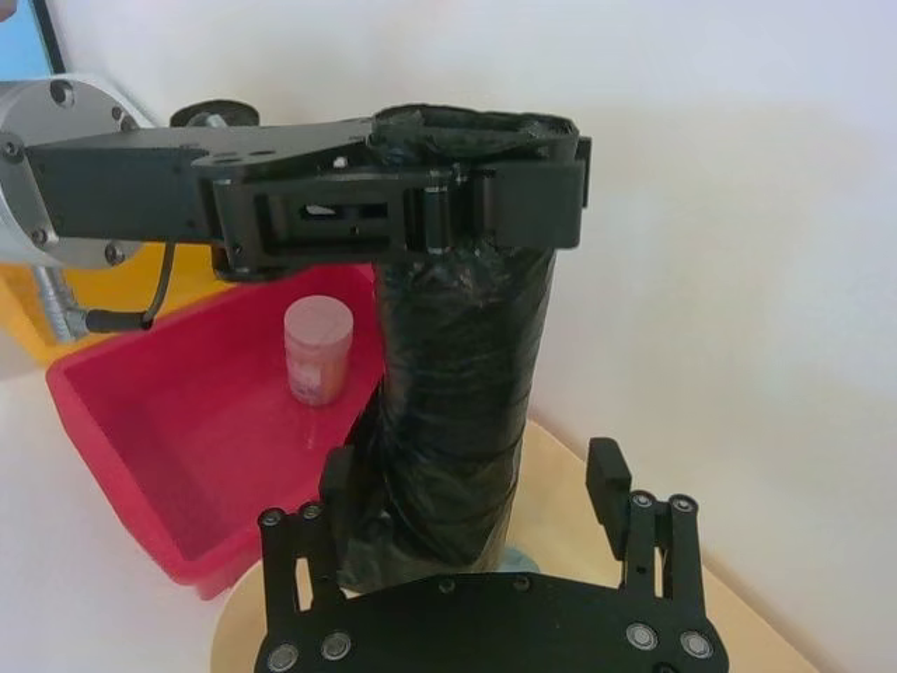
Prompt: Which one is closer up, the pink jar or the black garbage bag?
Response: the black garbage bag

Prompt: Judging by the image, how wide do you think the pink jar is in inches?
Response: 1.7 in

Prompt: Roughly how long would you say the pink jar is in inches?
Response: 3.3 in

